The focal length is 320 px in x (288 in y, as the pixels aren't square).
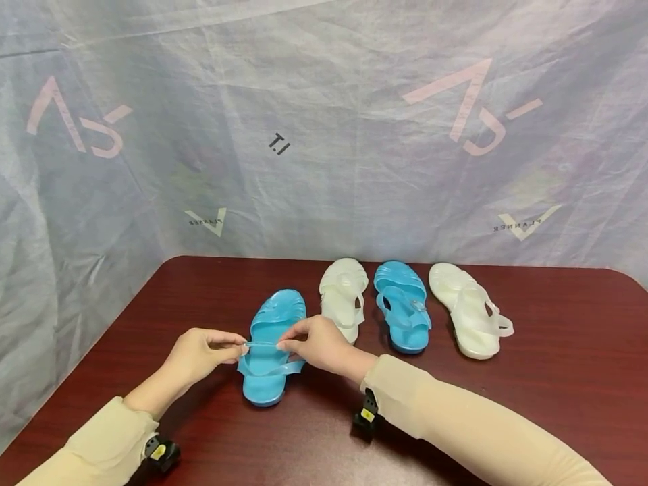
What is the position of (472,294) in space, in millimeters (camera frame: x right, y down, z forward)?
(249, 95, 540)

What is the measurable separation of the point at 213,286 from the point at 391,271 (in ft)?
1.237

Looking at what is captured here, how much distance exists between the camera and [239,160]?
542 millimetres

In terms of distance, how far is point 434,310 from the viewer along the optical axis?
23.19 inches

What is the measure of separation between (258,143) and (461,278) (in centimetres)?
45.9

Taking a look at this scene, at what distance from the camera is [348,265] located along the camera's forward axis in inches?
26.24

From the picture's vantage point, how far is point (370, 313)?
58.6 centimetres

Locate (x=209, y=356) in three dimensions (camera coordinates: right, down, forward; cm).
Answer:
(-14.9, 16.4, 41.3)

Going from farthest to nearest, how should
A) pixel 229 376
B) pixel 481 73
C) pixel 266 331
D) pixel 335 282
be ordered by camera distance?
pixel 335 282 → pixel 266 331 → pixel 229 376 → pixel 481 73

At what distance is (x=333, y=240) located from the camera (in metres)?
0.665

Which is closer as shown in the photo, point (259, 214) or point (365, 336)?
point (365, 336)

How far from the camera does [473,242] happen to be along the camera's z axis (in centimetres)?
66.4

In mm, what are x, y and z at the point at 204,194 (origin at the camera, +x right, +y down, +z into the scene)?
(-234, -105, 621)

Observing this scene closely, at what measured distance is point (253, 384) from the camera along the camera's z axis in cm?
45.2

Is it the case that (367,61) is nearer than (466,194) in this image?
Yes

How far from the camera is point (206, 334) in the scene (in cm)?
44.2

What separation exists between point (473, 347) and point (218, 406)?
393mm

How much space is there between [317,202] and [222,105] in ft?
0.755

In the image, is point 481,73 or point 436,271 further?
point 436,271

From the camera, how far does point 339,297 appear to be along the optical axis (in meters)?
0.576

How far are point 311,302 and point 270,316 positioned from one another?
0.127 metres

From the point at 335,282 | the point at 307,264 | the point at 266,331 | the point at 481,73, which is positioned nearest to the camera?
the point at 481,73

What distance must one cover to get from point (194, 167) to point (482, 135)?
0.479 meters
